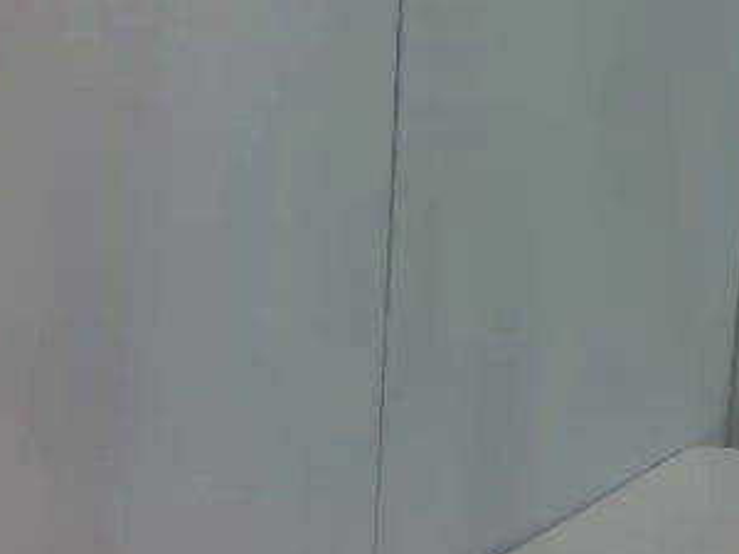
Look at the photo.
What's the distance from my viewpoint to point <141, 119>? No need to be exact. Somewhere near 50 centimeters.
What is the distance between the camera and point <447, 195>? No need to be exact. I'd estimate 66 centimeters.
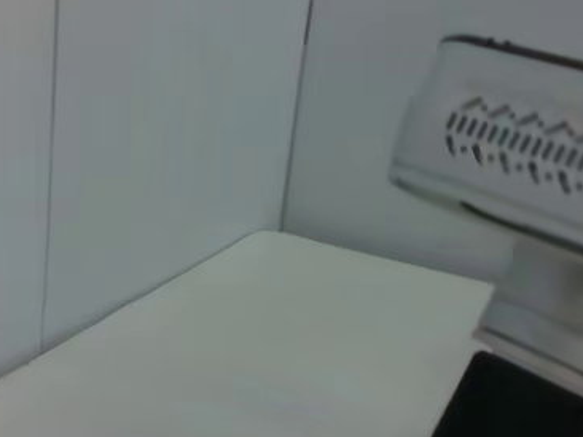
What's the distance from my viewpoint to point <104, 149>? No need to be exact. Somewhere near 65 centimeters.
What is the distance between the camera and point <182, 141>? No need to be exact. I'd estimate 76 centimeters.
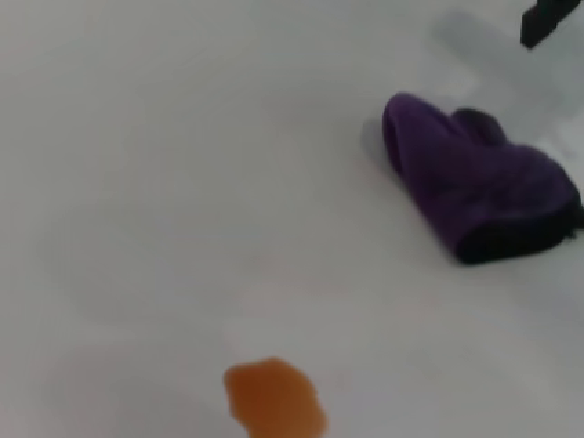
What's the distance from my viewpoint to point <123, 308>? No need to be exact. Somewhere near 37 centimeters.
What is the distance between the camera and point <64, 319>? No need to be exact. I'd estimate 35 centimeters.
